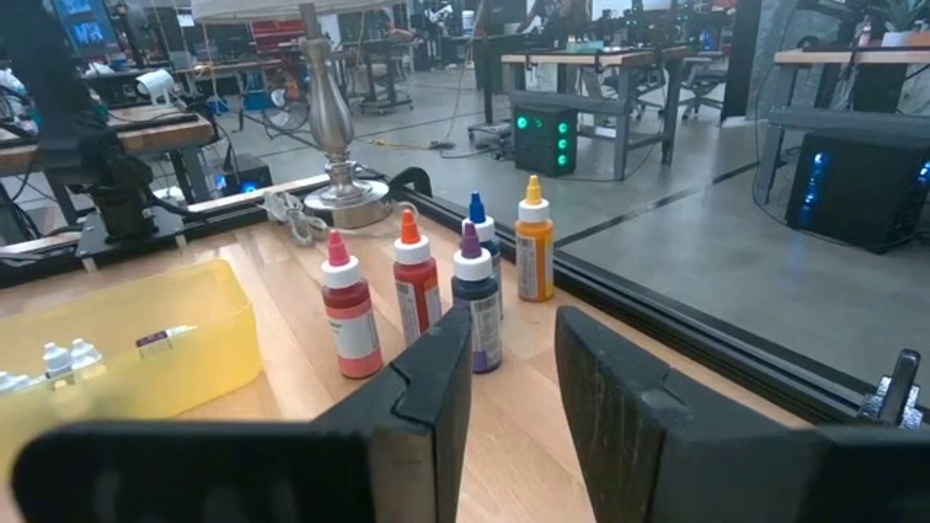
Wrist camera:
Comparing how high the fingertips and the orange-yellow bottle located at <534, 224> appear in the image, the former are lower.
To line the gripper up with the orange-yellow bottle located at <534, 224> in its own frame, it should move 2.1 inches to the right and 2.5 inches down.
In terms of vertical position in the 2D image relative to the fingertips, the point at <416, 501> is further down.
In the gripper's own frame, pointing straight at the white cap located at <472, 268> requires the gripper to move down.
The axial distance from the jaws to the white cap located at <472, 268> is 8.4 inches.
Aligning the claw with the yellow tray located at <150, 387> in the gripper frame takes 9.1 inches to the left and 5.7 inches down.
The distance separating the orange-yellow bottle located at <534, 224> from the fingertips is 12.8 inches.
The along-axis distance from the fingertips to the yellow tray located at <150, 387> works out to 7.1 inches.
